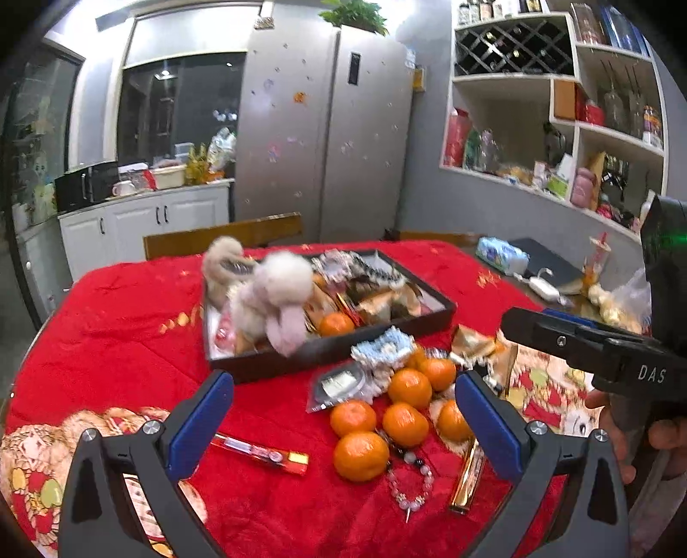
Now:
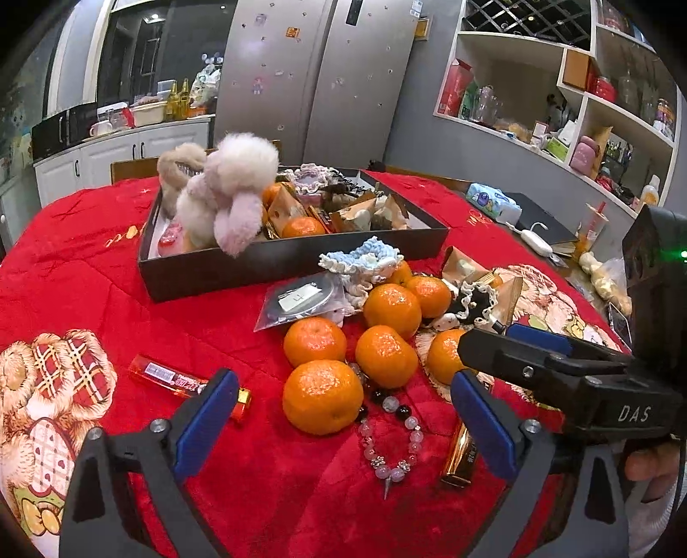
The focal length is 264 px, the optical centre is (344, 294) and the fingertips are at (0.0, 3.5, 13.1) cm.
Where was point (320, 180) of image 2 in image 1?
[344, 267]
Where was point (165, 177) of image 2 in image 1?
[210, 273]
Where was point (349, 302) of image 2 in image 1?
[377, 385]
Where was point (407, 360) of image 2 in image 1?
[420, 427]
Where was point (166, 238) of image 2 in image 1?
[221, 332]
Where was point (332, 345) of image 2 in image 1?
[366, 420]
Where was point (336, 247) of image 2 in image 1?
[363, 338]
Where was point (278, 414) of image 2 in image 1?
[331, 470]
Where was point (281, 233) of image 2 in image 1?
[318, 326]
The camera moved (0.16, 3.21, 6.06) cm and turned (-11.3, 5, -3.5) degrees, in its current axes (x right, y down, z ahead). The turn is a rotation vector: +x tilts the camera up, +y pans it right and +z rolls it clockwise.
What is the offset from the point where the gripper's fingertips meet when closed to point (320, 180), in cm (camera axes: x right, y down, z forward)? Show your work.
In image 1: (344, 267)
Lens distortion: too large to triangulate
Depth ~ 32.3 cm
Right of the camera ~ -3.1 cm
Down from the camera ~ -15.0 cm
Offset = (right, down, depth) - fingertips = (-3.1, -15.0, 32.3) - (0.0, 3.5, 13.1) = (-3.1, -18.5, 19.2) cm
Between the fingers? no
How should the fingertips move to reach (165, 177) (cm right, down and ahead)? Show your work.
In image 1: (210, 273)
Lens distortion: too large to triangulate
Depth ~ 20.4 cm
Right of the camera ~ -18.4 cm
Down from the camera ~ -12.0 cm
Offset = (right, down, depth) - fingertips = (-18.4, -12.0, 20.4) - (0.0, 3.5, 13.1) = (-18.4, -15.5, 7.3) cm
Between the fingers? no
